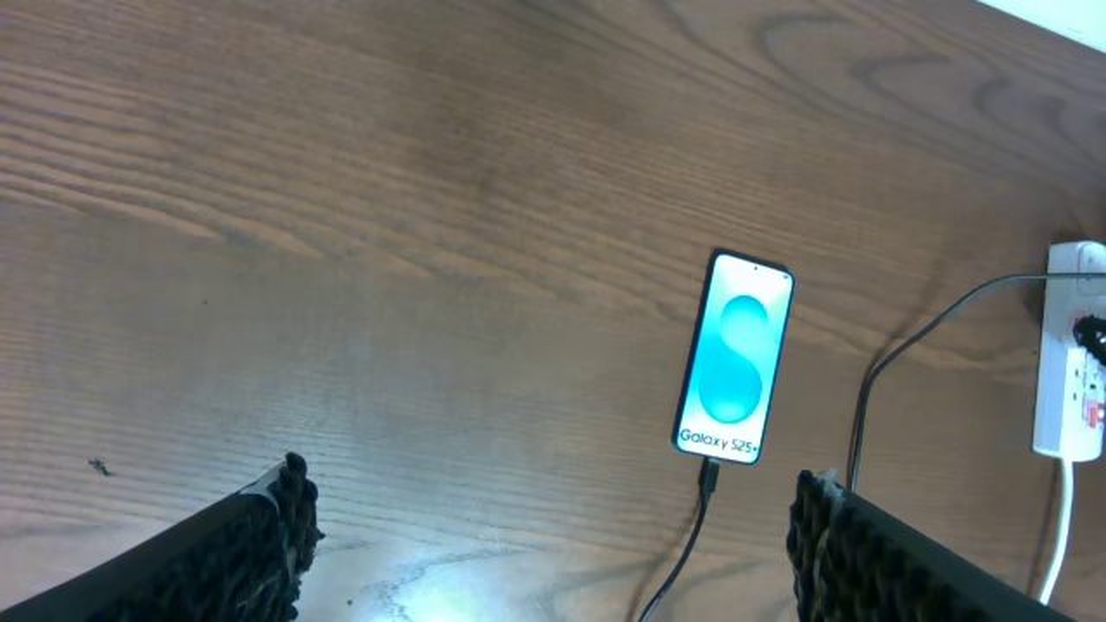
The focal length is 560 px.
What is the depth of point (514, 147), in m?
0.40
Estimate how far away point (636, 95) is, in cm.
43.1
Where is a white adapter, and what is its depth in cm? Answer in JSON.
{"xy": [1068, 422], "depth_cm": 51.3}
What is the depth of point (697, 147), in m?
0.44
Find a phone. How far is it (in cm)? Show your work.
Pixel: (723, 408)
Edges: (713, 456), (755, 260)
Size in the image = sqrt((755 - 713)**2 + (456 - 260)**2) = 200 px
Actual size ~ 15.8 cm
Distance = focal length * actual size / size in the image = 560 * 15.8 / 200 = 44.2 cm
